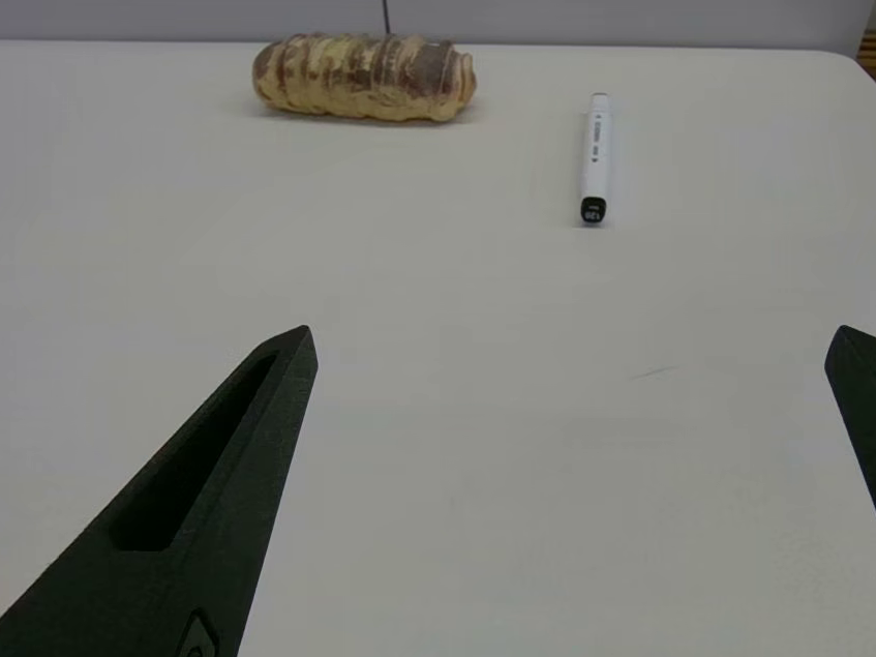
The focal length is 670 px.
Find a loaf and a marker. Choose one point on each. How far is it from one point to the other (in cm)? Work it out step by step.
Loaf: at (363, 77), depth ≈ 44.6 cm
Marker: at (595, 158), depth ≈ 40.3 cm
Offset across the image ≈ 16.5 cm
Depth offset = 44.6 − 40.3 = 4.3 cm
Distance = √(offset across the image² + depth offset²) = √(16.5² + 4.3²) = 17.1 cm
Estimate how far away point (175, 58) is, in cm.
59.3
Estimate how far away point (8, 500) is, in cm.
23.7
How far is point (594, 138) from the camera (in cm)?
42.5
